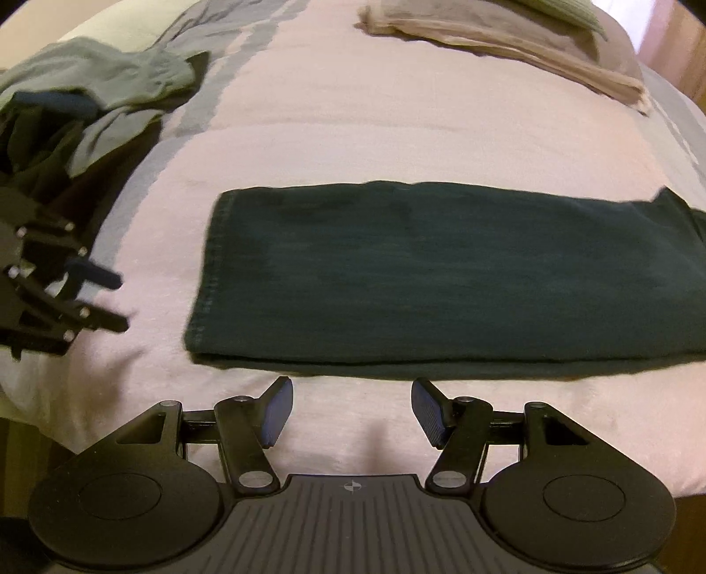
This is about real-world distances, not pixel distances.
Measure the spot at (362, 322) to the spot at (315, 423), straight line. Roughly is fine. Approximately 0.08 m.
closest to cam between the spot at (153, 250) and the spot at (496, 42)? The spot at (153, 250) is nearer the lens.
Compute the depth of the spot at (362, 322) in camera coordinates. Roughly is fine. It's 0.25 m away.
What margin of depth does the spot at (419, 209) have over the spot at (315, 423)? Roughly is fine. The spot at (419, 209) sits 0.06 m further back.
